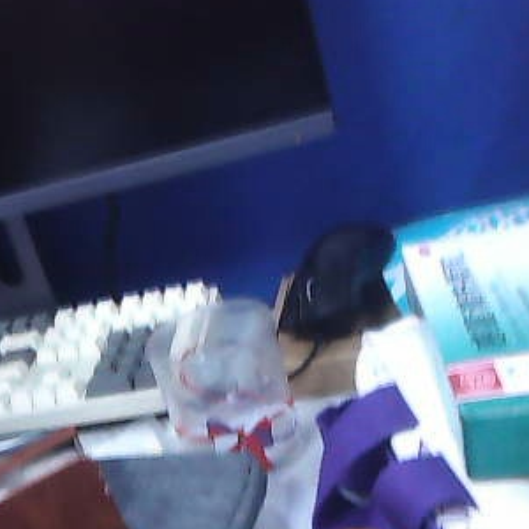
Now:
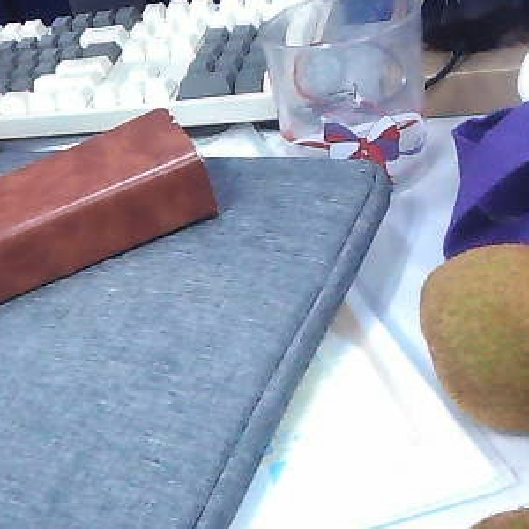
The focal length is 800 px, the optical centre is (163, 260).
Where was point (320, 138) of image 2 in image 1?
[204, 433]
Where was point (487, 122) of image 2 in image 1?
[338, 411]
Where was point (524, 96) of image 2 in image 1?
[360, 391]
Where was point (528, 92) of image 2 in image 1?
[363, 387]
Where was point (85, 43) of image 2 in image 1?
[4, 349]
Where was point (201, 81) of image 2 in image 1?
[107, 380]
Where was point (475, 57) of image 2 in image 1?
[333, 344]
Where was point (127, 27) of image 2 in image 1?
[41, 332]
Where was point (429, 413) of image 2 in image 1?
out of view
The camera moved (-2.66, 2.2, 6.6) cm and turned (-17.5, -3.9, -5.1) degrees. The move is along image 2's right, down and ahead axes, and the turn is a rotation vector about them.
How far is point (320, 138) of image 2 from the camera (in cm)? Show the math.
Same point in image 1: (204, 433)
Lens distortion: small
Corrected for the turn = (204, 433) rotated by (17.5, 3.9, 5.1) degrees = (253, 192)
Disparity in x = 253 - 320 = -67 px
Pixels from centre = 253 - 163 = 90 px
Depth = (focal length × move right - pixels from centre × move ahead) / disparity = (800 × (-2.66) - 90 × 6.6) / (-67) = (-2128 - 594) / (-67) = -2722 / (-67) = 40.6 cm
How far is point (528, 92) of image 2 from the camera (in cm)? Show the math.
Same point in image 1: (363, 387)
Lens distortion: small
Corrected for the turn = (363, 387) rotated by (17.5, 3.9, 5.1) degrees = (420, 161)
Disparity in x = 420 - 528 = -108 px
Pixels from centre = 420 - 163 = 257 px
Depth = (focal length × move right - pixels from centre × move ahead) / disparity = (800 × (-2.66) - 257 × 6.6) / (-108) = (-2128 - 1696.2) / (-108) = -3824.2 / (-108) = 35.4 cm
